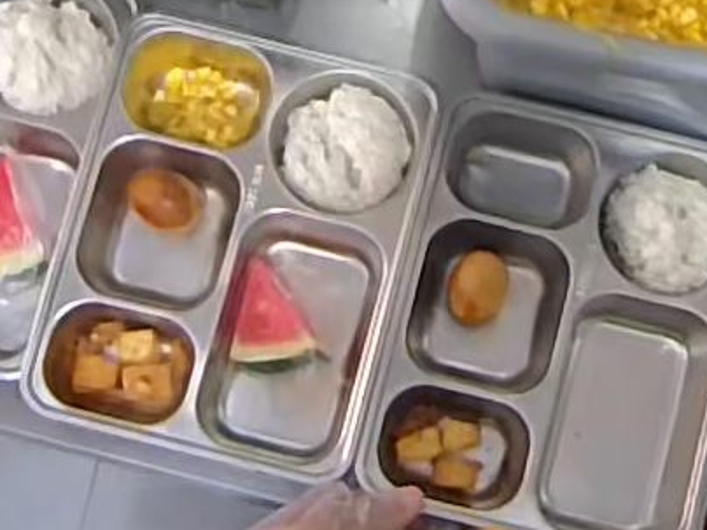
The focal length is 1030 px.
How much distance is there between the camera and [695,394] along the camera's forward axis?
0.69m

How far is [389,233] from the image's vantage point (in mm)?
705

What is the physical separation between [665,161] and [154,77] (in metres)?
0.36

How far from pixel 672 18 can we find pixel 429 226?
19.8 centimetres

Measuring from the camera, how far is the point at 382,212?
0.71 meters

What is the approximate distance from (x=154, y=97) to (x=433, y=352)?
0.26 m

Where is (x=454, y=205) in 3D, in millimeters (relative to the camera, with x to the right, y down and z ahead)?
(67, -38, 691)

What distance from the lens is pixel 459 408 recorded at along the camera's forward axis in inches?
27.11

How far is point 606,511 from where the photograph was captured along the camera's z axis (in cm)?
68.7

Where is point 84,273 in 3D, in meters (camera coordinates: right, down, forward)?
(-0.179, 0.007, 0.694)

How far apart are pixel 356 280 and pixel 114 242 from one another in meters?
0.17

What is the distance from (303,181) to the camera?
0.71m

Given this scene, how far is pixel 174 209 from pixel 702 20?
1.182ft

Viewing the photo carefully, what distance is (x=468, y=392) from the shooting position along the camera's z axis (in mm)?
673

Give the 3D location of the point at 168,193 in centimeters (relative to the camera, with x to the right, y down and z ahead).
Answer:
(-12.3, -4.7, 70.2)

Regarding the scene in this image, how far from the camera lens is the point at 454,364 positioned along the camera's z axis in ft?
2.31

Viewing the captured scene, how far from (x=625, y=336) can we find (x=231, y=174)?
11.50 inches

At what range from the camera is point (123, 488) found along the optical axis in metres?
1.51
